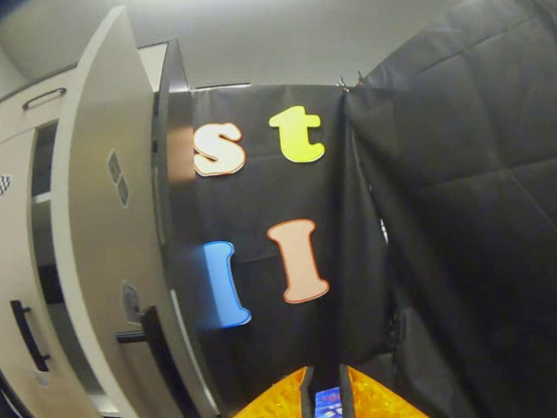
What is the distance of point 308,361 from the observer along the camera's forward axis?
2.891ft

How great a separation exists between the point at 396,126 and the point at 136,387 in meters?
0.921

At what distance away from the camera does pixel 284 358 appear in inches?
34.09

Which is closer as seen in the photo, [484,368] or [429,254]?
[484,368]

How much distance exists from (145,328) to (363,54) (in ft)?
4.957

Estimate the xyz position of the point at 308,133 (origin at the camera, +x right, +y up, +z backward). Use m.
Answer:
(0.107, 0.339, -1.092)

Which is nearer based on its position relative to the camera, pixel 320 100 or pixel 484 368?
pixel 484 368

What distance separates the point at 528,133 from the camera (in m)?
0.378

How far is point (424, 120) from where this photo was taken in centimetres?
68.7

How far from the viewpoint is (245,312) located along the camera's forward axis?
32.64 inches

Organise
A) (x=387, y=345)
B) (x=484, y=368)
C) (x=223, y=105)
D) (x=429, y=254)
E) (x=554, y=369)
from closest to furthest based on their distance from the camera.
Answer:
(x=554, y=369)
(x=484, y=368)
(x=429, y=254)
(x=387, y=345)
(x=223, y=105)

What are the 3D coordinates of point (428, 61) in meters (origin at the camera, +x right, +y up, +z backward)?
(0.385, 0.490, -0.631)

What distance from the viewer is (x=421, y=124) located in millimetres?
703

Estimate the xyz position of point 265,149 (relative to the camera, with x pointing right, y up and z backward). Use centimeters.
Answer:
(-5.3, 24.7, -103.5)

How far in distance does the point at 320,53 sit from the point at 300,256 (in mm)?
1077

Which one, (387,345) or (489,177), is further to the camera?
(387,345)

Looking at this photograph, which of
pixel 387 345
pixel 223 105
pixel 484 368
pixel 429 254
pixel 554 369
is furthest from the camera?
pixel 223 105

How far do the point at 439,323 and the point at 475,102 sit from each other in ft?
2.280

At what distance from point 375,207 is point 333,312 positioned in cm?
45.4

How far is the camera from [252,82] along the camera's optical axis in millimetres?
1123

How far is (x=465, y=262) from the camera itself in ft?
1.936

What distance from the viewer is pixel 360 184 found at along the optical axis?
3.401 feet

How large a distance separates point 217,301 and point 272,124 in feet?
2.432
